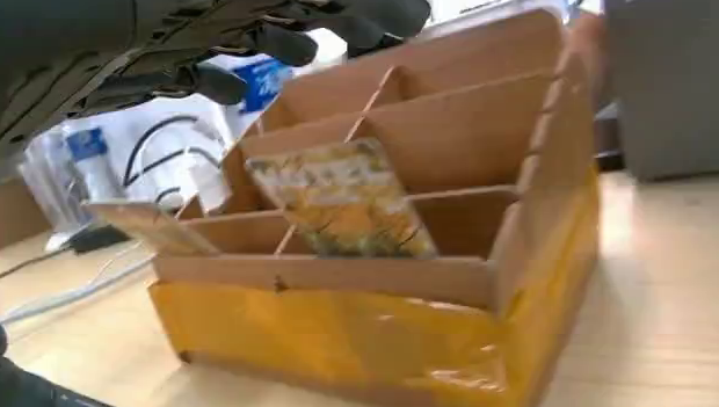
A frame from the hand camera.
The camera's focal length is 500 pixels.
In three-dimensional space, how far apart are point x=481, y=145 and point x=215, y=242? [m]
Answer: 0.144 metres
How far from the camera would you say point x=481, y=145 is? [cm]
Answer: 24.5 centimetres
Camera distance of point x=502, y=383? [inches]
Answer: 6.7 inches
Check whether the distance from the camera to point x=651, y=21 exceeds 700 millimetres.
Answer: nope
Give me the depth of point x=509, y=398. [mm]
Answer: 170 millimetres
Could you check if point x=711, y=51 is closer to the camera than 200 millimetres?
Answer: nope
